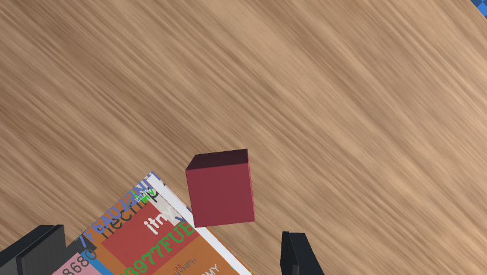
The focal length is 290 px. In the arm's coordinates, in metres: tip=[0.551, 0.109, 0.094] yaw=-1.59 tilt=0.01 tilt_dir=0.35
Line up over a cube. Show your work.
Cube: pixel (220, 188)
Going straight down, the gripper lands at: (205, 172)
Offset right in the picture ≈ 0.010 m
Offset up in the picture ≈ -0.012 m
Picture right, in the arm's axes = (cos(yaw), sin(yaw)) = (cos(-1.59), sin(-1.59)) = (-0.019, -1.000)
Picture up, in the arm's axes = (-sin(yaw), cos(yaw)) = (1.000, -0.019)
Move = offset right * picture right + offset up * picture up = 0.010 * (-0.019, -1.000) + (-0.012) * (1.000, -0.019) = (-0.012, -0.010) m
Goal = tip + move = (0.551, 0.109) + (-0.012, -0.010) = (0.539, 0.099) m
Distance to move = sqrt((-0.012)^2 + (-0.010)^2) = 0.016 m
Lined up already (within 0.02 m)? 0.016 < 0.02, so yes
